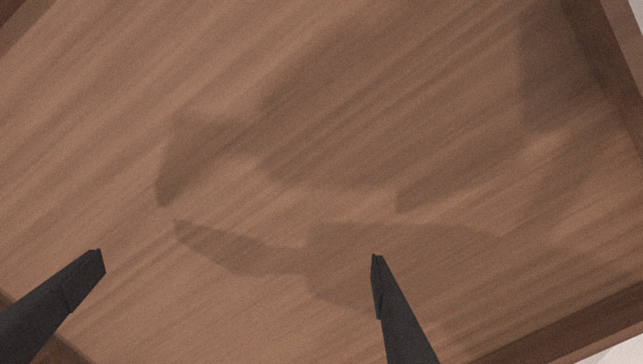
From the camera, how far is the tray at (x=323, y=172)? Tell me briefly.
Around 0.165 metres.

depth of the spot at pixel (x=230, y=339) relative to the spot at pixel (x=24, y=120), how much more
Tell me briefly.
0.043 metres more distance.

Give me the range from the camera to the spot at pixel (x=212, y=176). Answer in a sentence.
The spot at pixel (x=212, y=176) sits about 0.167 metres away.

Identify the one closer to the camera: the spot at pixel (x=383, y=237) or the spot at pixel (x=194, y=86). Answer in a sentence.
That would be the spot at pixel (x=194, y=86).

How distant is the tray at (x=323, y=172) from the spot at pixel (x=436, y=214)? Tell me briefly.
Around 0.053 metres, point to point.

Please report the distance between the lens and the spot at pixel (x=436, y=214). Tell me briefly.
Looks like 0.172 metres.

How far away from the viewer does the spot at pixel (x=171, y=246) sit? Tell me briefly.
0.182 metres from the camera.

